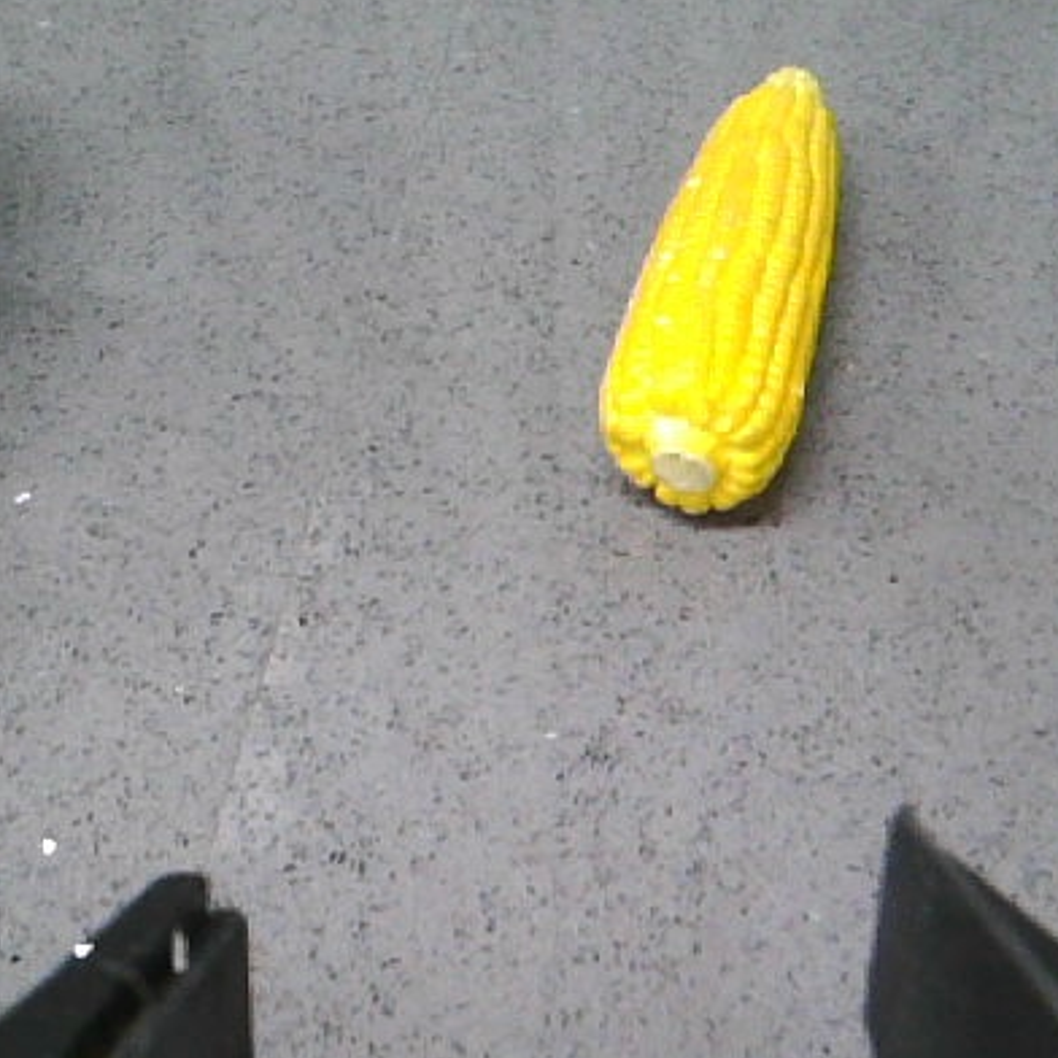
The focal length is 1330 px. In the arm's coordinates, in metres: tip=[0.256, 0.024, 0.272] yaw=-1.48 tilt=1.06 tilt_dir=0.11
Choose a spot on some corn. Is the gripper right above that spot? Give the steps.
Corn: at (724, 317)
Going straight down, the gripper lands: below the image
Gap right in the image ≈ 0.044 m
Gap up in the image ≈ 0.221 m
Image right, in the arm's axes = (cos(yaw), sin(yaw)) = (cos(-1.48), sin(-1.48)) = (0.091, -0.996)
Image up, in the arm's axes = (-sin(yaw), cos(yaw)) = (0.996, 0.091)
Move = gap right × image right + gap up × image up = 0.044 × (0.091, -0.996) + 0.221 × (0.996, 0.091) = (0.224, -0.024) m
Goal = tip + move = (0.256, 0.024) + (0.224, -0.024) = (0.480, 0.000) m
Distance to move = √(0.224² + (-0.024)²) = 0.225 m
Lined up (within 0.02 m)? 0.225 ≥ 0.02, so no
